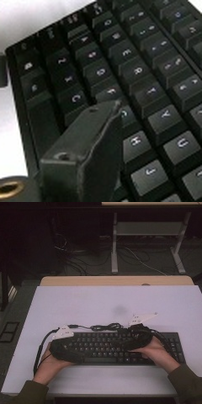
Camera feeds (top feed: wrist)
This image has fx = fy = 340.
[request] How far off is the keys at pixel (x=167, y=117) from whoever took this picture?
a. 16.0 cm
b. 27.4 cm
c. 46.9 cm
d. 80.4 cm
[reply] a. 16.0 cm
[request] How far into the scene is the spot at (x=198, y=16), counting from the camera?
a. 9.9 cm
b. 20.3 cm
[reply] b. 20.3 cm
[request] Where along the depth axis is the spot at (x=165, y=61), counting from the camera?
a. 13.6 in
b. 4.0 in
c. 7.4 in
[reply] c. 7.4 in
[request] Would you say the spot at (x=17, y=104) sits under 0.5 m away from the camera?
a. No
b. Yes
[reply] b. Yes
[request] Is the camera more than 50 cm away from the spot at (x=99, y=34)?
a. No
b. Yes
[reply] a. No
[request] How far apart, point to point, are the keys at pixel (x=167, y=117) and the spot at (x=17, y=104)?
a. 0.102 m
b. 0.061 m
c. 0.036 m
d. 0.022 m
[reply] a. 0.102 m
